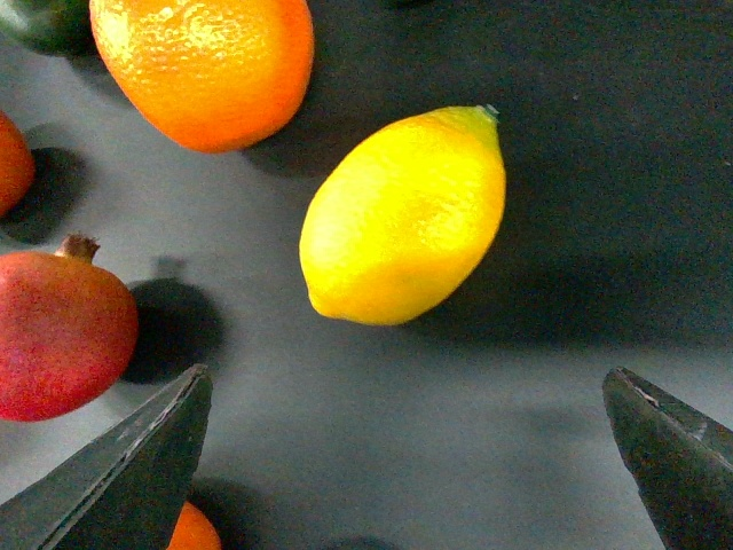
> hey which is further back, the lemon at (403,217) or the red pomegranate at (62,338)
The red pomegranate.
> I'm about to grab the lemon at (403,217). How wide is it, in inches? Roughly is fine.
3 in.
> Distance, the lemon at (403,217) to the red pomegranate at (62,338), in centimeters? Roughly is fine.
15 cm.
